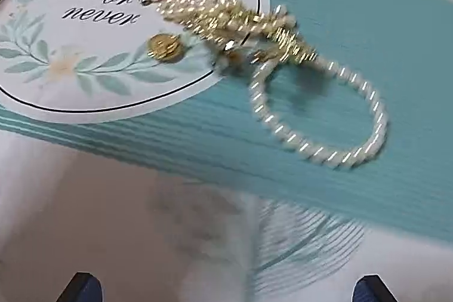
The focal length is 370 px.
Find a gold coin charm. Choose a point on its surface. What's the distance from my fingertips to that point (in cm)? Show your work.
Where the fingertips would meet: pixel (228, 283), depth ≈ 12.9 cm
Gold coin charm: pixel (166, 46), depth ≈ 19.1 cm
Forward = object depth - fingertip depth = 19.1 - 12.9 = 6.2 cm
Right of the fingertips ≈ -3.4 cm
Down from the fingertips ≈ -11.2 cm
Total distance = √(forward² + right² + down²) = √(6.2² + (-3.4)² + (-11.2)²) = 13.2 cm
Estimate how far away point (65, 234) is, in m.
0.149
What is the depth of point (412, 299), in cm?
14.9
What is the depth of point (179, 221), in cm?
15.6
